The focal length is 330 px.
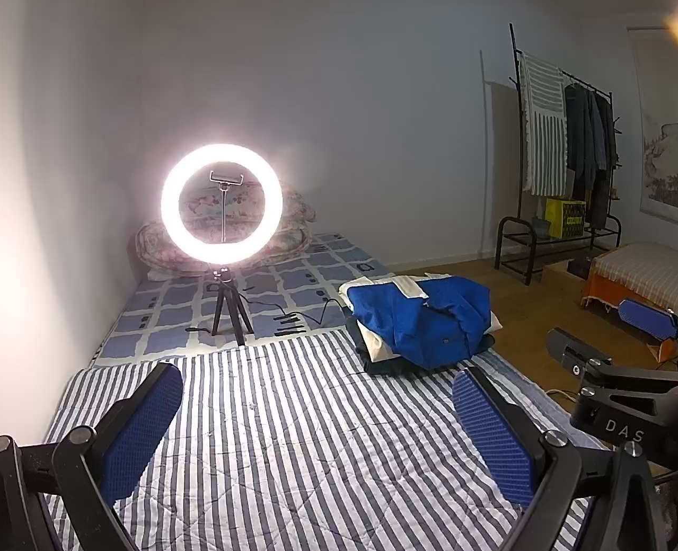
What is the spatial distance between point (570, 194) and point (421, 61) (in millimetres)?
1508

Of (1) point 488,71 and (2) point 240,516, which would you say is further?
(1) point 488,71

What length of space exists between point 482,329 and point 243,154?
2.019ft

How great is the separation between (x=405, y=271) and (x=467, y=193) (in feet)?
2.382

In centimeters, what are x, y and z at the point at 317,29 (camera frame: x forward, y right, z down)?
(145.7, -9.2, -138.4)

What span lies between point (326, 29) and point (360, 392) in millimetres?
1846

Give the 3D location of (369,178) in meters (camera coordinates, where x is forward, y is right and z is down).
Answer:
(1.852, 0.182, -0.565)

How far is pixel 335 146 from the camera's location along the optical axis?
1719mm

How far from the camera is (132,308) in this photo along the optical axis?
3.173 feet

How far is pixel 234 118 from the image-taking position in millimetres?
1479

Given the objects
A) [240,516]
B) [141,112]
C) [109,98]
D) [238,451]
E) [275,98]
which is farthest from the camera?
[275,98]

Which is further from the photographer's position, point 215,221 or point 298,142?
point 298,142

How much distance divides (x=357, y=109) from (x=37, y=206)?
1638 millimetres

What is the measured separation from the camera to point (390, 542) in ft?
0.985

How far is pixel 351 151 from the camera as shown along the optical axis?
1.763 m

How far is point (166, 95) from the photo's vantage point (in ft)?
4.291

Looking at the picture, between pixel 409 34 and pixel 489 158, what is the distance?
1.039 metres

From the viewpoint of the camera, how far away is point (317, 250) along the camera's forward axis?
1.506m

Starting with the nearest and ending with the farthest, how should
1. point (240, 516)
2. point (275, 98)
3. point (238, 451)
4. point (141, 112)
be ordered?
1. point (240, 516)
2. point (238, 451)
3. point (141, 112)
4. point (275, 98)

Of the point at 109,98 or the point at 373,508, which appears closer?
the point at 373,508

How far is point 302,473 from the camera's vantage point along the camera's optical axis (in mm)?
411

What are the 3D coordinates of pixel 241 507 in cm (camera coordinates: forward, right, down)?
(34.7, -12.5, 31.6)

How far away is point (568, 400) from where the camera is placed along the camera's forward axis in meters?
0.872
